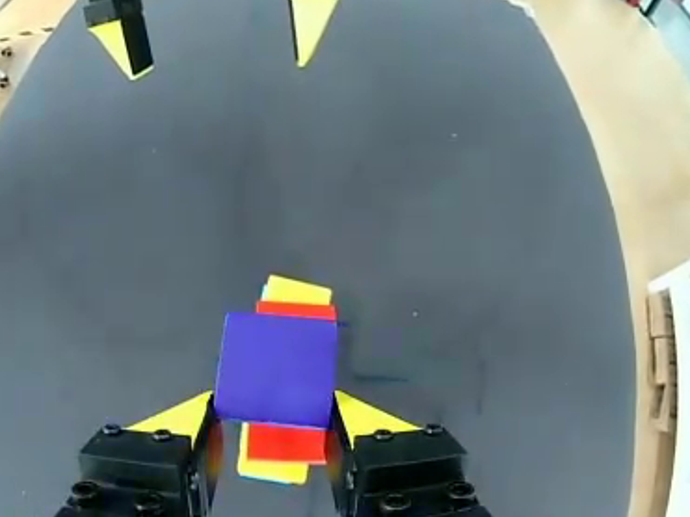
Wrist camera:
* **the purple cube seen at (278, 371) breadth (cm):** 2.9
* **the purple cube seen at (278, 371) range from camera (cm):** 9.8
